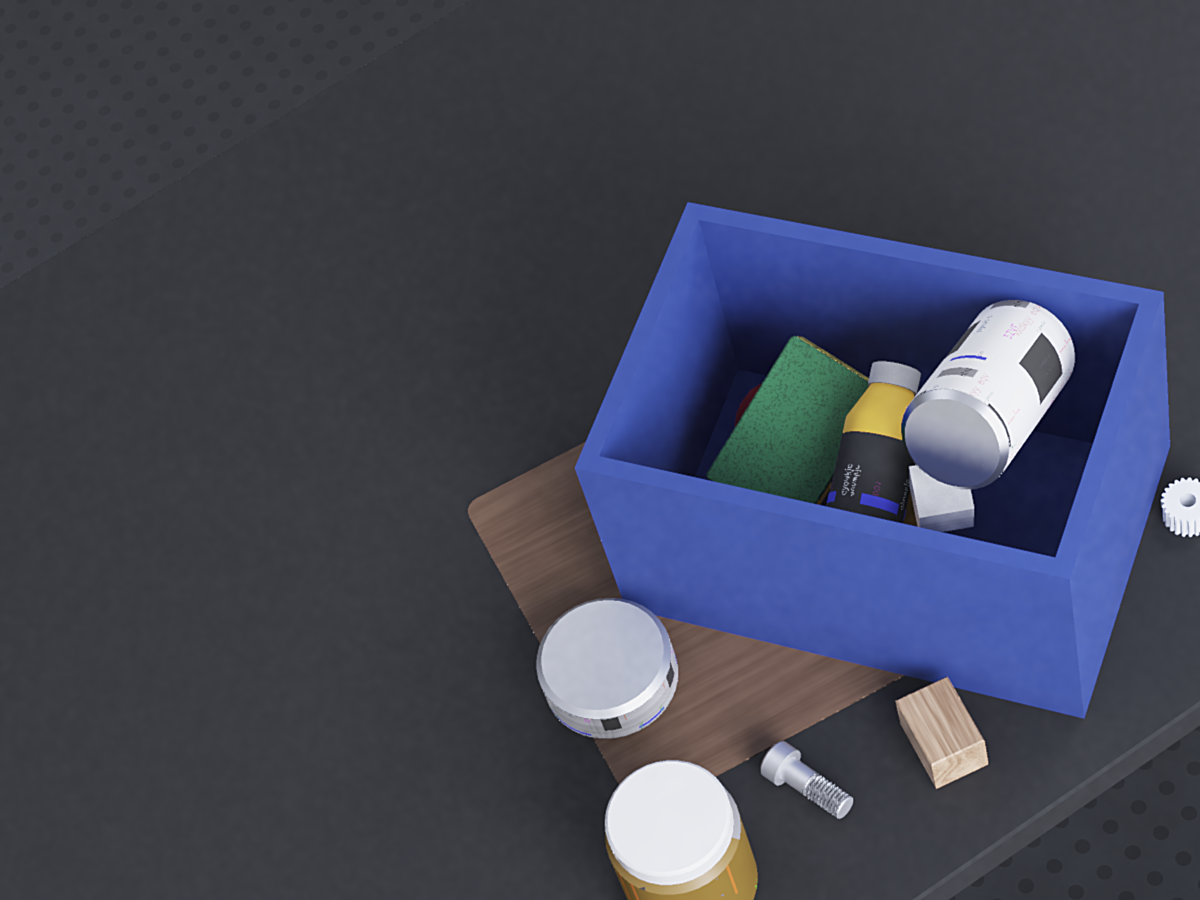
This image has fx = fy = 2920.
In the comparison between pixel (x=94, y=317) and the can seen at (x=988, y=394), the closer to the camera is the can seen at (x=988, y=394).
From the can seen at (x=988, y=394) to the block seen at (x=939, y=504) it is 8 cm.
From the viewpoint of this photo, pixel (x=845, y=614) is 176 cm away.
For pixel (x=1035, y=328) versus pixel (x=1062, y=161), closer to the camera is pixel (x=1035, y=328).
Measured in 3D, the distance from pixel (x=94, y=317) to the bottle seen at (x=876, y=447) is 63 cm.
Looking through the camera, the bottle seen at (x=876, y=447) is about 174 cm away.
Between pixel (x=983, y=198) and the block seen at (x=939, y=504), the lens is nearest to the block seen at (x=939, y=504).
